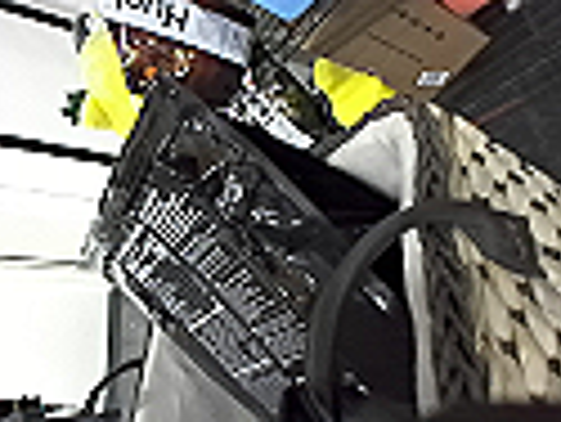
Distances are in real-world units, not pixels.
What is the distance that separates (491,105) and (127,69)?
561 mm

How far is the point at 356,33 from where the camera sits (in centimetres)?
62.9

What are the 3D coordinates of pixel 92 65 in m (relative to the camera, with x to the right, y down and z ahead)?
(-0.317, -0.245, 0.635)

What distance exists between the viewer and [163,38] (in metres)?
0.56

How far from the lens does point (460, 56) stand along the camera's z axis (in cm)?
72.1

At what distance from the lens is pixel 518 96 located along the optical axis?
0.61 m

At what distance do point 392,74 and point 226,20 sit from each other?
30.8 centimetres

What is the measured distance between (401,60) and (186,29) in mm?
369

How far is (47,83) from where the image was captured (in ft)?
3.53

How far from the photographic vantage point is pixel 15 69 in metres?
1.02

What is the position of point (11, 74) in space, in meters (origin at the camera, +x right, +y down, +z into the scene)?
(-0.749, -0.382, 1.032)

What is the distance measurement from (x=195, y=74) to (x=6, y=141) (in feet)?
1.24

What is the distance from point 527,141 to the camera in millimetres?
595

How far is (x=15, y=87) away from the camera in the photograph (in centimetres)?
107.1

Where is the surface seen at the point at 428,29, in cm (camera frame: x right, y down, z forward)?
(24.0, -29.7, 66.1)

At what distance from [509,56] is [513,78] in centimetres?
4.5

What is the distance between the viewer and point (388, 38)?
0.65 metres

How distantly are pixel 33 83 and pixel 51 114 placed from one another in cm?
12.8

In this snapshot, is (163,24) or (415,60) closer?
(163,24)

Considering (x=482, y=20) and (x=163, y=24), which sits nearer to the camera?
(x=163, y=24)
